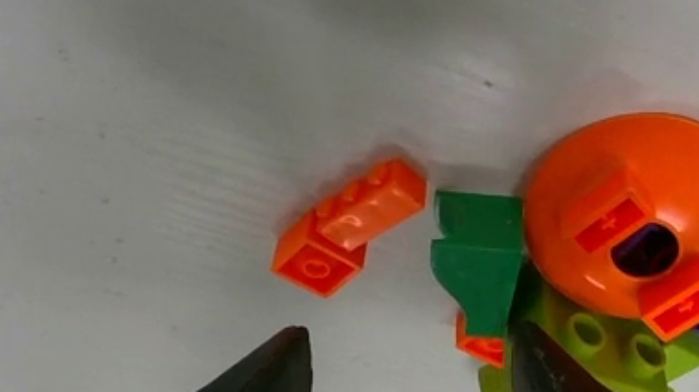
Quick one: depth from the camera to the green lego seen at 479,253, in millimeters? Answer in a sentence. The camera sees the green lego seen at 479,253 at a depth of 147 mm.
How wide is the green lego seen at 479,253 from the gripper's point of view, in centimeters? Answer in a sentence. The breadth of the green lego seen at 479,253 is about 1.8 cm.
